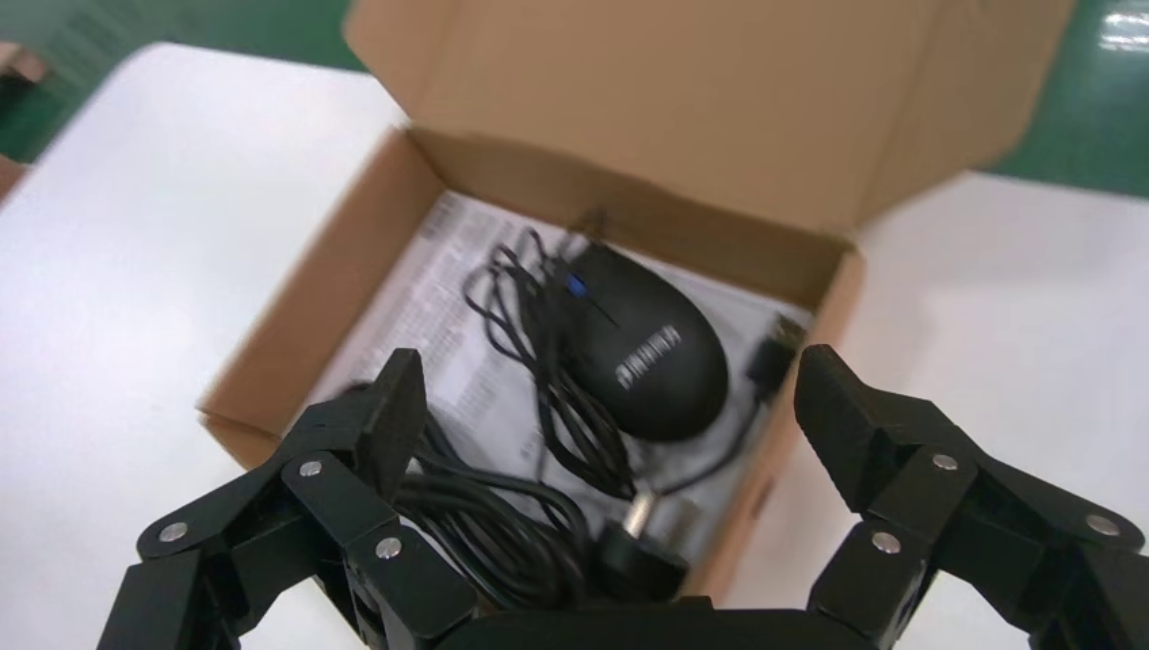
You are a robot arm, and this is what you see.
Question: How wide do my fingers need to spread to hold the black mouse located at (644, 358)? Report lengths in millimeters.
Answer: about 58 millimeters

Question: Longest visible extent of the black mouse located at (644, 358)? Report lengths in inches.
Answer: about 3.6 inches

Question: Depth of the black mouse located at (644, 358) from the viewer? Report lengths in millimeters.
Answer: about 244 millimeters

